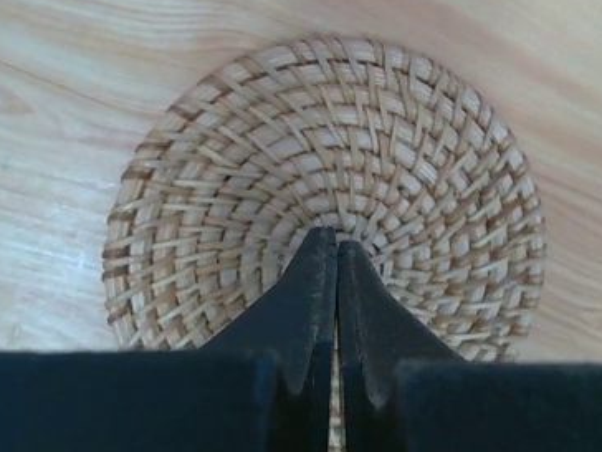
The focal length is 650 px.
From the lens, the point at [191, 226] is about 0.150 meters away.
Seen from the camera, the point at [70, 270] lies at a depth of 0.153 meters.
The 3D distance between the point at [62, 312] and the point at [324, 156] comes to 0.071 meters.
The z-distance from the camera to the point at [62, 312] is 0.155 meters.
